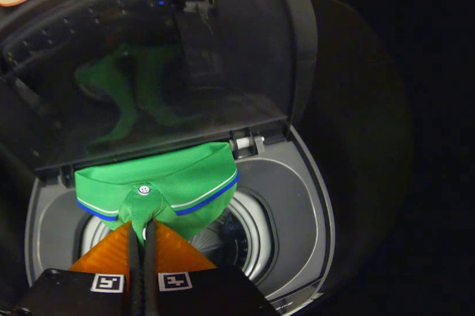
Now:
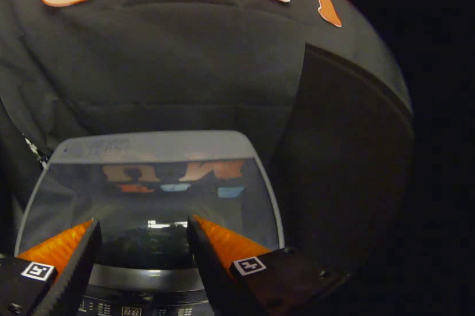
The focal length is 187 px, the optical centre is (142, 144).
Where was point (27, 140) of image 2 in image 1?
[25, 147]
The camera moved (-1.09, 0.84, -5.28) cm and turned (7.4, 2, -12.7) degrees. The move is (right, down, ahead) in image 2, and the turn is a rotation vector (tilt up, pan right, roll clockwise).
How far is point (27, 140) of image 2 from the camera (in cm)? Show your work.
Same point in image 1: (25, 147)
Lens distortion: too large to triangulate
Depth ≈ 70.8 cm
